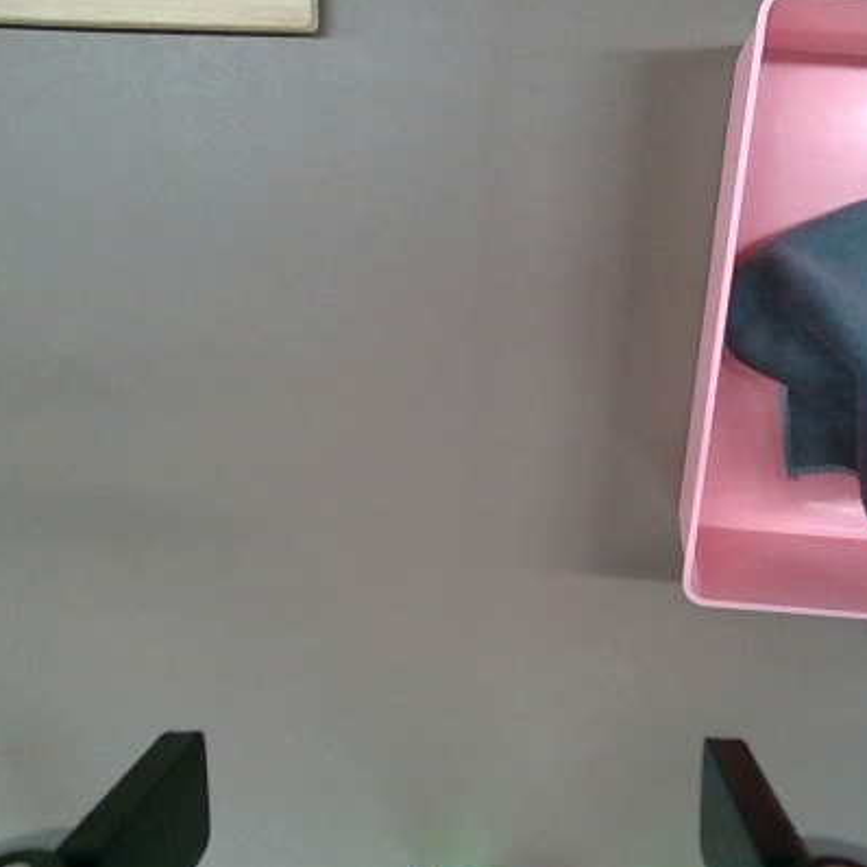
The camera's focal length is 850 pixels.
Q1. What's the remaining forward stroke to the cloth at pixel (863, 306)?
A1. 31.7 centimeters

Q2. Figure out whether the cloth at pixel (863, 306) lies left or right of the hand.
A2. right

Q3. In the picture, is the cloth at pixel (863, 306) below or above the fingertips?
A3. above

